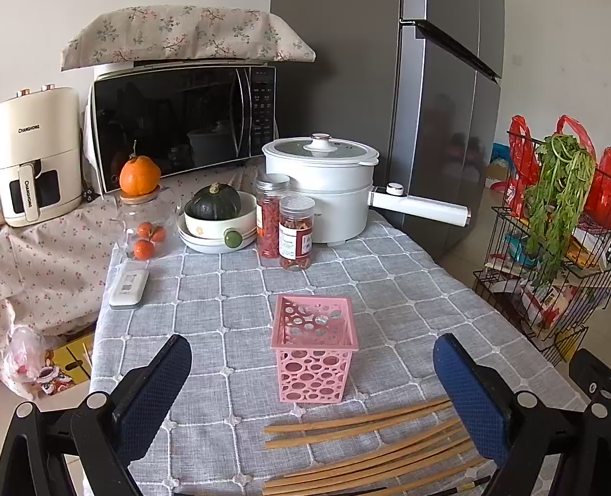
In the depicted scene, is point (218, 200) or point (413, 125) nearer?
point (218, 200)

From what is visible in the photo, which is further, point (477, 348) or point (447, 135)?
point (447, 135)

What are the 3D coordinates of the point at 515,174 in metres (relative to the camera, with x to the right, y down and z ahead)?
(0.471, -0.169, 0.538)

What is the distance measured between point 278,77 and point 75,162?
2.360 feet

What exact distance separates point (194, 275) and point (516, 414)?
512mm

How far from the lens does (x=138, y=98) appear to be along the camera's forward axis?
49.3cm

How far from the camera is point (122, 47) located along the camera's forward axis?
15.35 inches

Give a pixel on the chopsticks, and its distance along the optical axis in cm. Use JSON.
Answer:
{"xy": [362, 464], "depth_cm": 23.2}

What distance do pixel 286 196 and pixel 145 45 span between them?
430mm

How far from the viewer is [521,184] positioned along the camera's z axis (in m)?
0.52

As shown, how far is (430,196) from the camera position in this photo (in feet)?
2.72

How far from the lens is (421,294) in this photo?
1.558ft

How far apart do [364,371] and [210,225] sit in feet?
1.17

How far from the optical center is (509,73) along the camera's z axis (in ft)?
6.32

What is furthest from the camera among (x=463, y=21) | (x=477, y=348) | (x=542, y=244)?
(x=463, y=21)

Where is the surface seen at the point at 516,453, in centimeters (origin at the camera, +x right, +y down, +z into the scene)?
(5.0, 4.8, 4.4)

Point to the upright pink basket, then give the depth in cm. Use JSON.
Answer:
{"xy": [314, 351], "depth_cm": 25.6}

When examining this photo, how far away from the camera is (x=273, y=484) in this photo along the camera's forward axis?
21.3 cm

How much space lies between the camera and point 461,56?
711 millimetres
